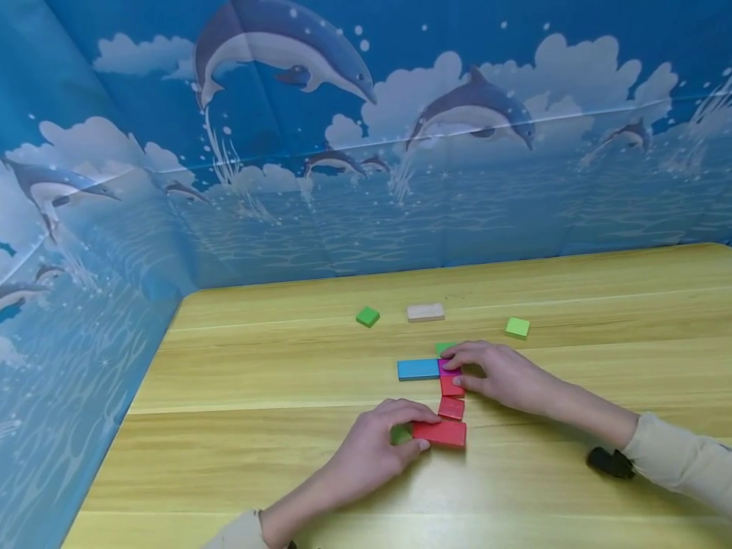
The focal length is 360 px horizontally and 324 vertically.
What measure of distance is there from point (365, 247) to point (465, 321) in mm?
214

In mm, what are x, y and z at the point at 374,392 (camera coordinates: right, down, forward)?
(12, 188, 521)

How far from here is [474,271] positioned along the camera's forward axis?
0.670 m

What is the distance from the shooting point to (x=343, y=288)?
0.691 m

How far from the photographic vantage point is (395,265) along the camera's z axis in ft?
2.226

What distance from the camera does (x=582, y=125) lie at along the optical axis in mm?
434

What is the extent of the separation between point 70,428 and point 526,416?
0.595 meters

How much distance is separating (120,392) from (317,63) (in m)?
0.593

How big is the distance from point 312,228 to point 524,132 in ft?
1.078

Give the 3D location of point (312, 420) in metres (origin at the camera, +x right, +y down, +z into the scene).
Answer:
(-0.075, 0.230, 0.513)

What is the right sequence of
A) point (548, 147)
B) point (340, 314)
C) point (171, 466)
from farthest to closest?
point (340, 314) → point (171, 466) → point (548, 147)

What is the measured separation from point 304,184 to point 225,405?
0.384 metres

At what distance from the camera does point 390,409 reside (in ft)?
1.334

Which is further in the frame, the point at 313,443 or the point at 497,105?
the point at 313,443

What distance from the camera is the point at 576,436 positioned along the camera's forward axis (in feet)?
1.463

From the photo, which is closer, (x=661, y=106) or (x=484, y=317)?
(x=661, y=106)

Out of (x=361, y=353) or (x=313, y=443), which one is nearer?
(x=313, y=443)

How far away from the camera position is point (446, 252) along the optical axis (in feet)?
2.134

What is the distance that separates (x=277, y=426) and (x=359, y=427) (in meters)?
0.178

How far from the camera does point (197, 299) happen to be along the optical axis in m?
0.729

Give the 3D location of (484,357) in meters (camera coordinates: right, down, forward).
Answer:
(0.148, 0.114, 0.453)

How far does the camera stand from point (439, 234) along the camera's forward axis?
23.83 inches

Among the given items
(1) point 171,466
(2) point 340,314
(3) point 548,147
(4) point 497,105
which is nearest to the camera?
(4) point 497,105
